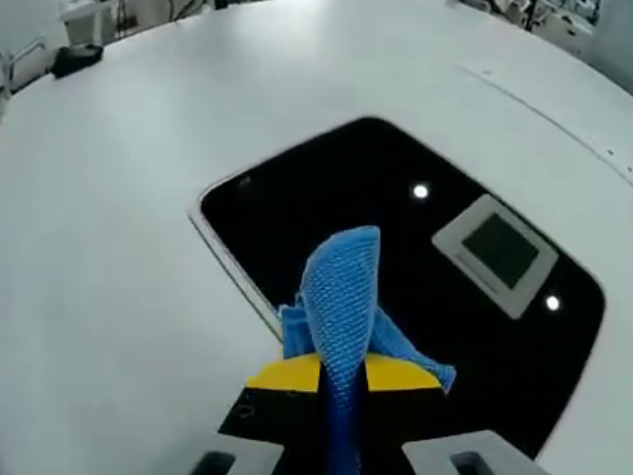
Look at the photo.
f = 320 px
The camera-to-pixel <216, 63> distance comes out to 32.1 cm.
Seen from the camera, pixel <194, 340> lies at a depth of 13.9 cm.
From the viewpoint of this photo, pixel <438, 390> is 7.7 cm away.
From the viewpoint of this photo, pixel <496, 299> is 15.0 cm away.
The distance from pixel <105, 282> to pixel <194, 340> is 6.6 cm.
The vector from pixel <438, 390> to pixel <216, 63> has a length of 37.7 cm.
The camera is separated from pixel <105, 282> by 15.2 cm.
